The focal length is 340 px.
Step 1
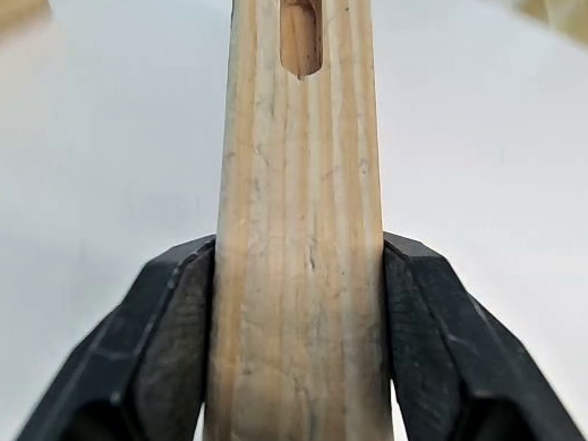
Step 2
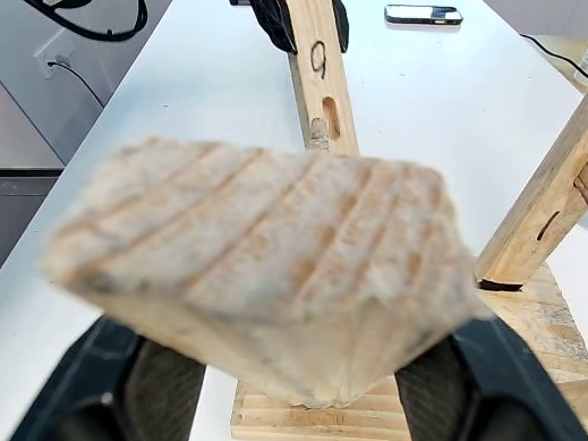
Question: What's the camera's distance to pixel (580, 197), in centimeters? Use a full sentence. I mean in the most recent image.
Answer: Pixel (580, 197) is at a depth of 20.8 centimetres.

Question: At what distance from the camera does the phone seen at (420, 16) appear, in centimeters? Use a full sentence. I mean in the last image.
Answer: As far as I can tell, the phone seen at (420, 16) is 70.6 centimetres from the camera.

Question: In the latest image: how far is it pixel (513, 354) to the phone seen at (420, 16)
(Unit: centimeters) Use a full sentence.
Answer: From pixel (513, 354) to the phone seen at (420, 16) it is 80.6 centimetres.

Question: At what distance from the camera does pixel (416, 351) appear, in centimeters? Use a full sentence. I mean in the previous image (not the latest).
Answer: Seen from the camera, pixel (416, 351) lies at a depth of 6.4 centimetres.

